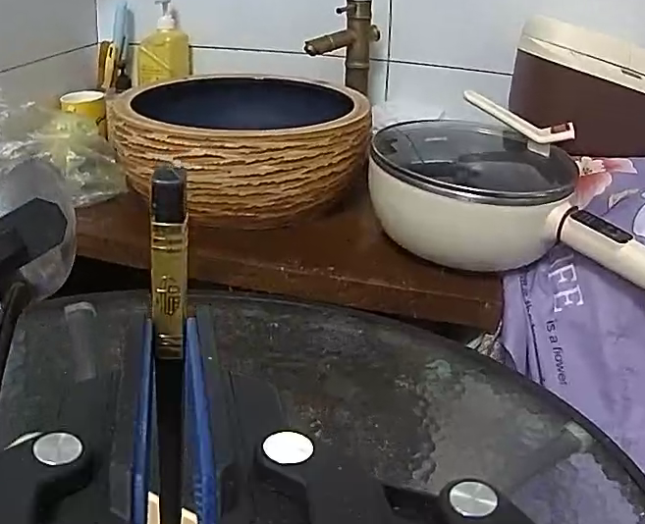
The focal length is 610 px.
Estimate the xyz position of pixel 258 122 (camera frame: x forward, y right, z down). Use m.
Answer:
(1.006, -0.106, -0.237)

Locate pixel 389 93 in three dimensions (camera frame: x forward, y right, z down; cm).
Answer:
(108.3, 13.0, -30.2)

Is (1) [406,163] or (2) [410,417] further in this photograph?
(1) [406,163]

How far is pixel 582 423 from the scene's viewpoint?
516mm

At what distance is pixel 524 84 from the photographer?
33.62 inches

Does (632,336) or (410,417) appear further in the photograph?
(632,336)

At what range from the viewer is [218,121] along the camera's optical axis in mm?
998

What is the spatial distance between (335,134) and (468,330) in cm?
29.9

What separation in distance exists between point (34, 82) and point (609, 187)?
0.944m

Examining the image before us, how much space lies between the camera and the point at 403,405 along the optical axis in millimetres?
538

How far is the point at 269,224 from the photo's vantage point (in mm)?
805

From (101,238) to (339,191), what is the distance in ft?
1.098

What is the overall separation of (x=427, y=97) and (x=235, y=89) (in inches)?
13.91

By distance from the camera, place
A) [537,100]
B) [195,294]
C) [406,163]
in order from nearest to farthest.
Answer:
1. [195,294]
2. [406,163]
3. [537,100]

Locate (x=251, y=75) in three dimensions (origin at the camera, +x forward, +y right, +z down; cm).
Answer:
(102.5, -11.9, -32.8)

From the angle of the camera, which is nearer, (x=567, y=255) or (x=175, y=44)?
(x=567, y=255)

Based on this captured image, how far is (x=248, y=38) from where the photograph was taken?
1.077 m

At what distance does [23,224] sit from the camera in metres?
0.187

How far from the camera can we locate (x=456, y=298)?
706mm

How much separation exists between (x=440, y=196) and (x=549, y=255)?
0.573 ft

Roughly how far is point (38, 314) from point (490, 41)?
858 mm

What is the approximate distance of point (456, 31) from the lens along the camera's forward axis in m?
1.009

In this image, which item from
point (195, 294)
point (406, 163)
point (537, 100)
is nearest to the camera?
point (195, 294)
